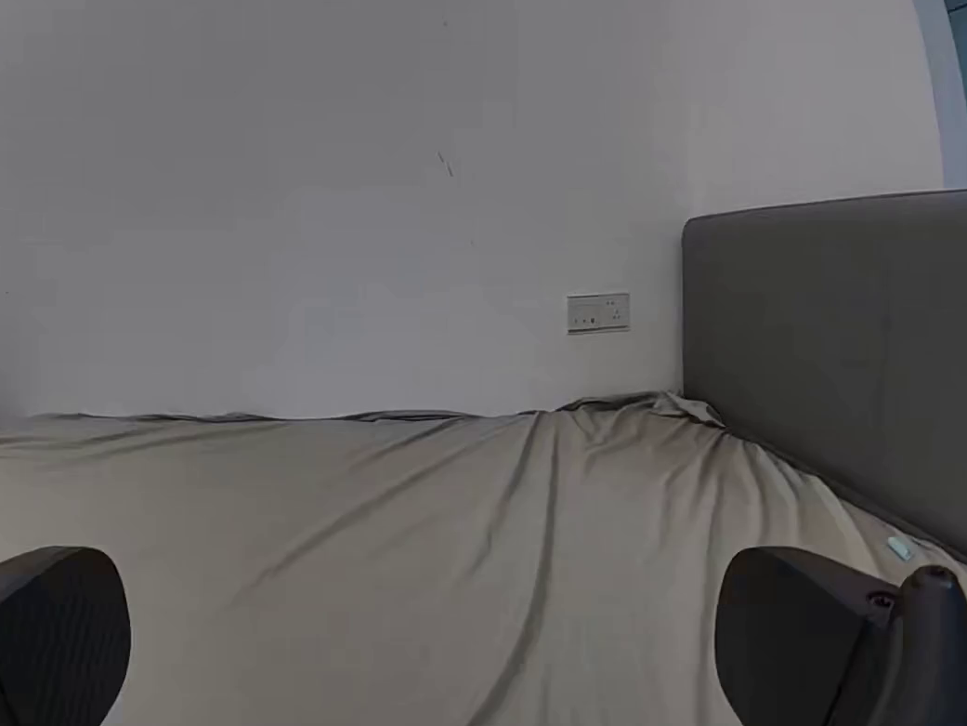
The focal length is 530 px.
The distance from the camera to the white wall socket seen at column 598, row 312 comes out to 137.0 centimeters.
